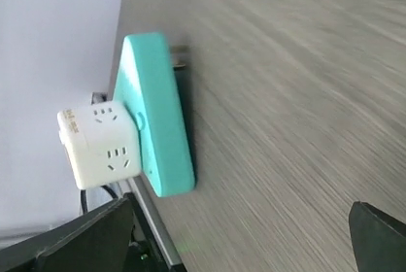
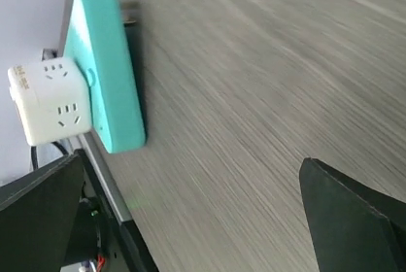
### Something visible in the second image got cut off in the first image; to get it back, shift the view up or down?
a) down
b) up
a

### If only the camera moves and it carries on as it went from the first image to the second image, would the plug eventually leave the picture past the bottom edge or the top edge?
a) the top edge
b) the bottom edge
a

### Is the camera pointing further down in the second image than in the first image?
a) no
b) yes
b

